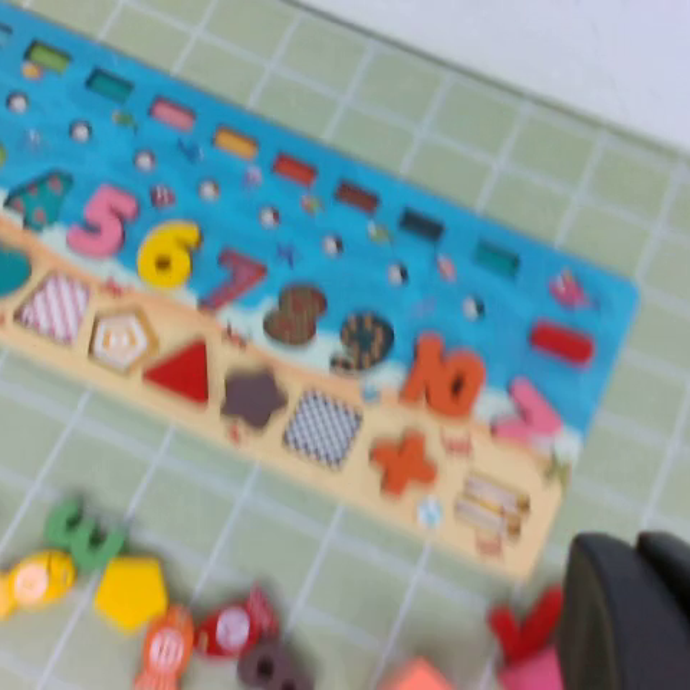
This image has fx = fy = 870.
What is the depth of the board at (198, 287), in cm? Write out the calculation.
True size ≈ 18.8 cm
Opposite edges: (145, 406), (272, 124)
Size in pixels = √((272 − 145)² + (406 − 124)²) = 309 px
Distance = focal length × true size / size in pixels = 870 × 18.8 / 309 = 52.9 cm
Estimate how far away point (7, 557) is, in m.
0.446
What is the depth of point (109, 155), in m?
0.509
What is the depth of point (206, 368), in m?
0.476
